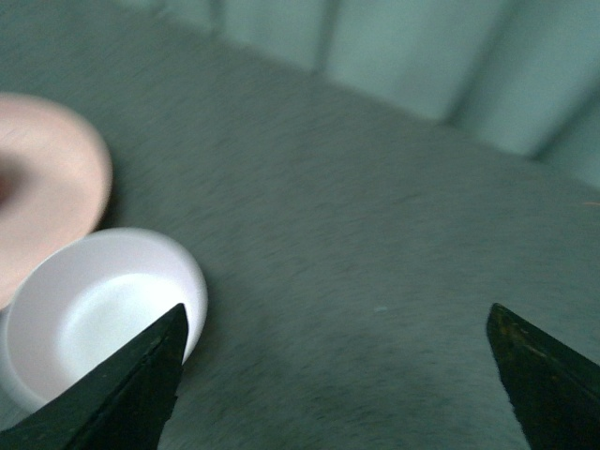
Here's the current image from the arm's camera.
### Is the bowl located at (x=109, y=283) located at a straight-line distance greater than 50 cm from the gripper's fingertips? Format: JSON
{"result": false}

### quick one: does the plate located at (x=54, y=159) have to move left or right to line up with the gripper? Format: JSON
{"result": "right"}

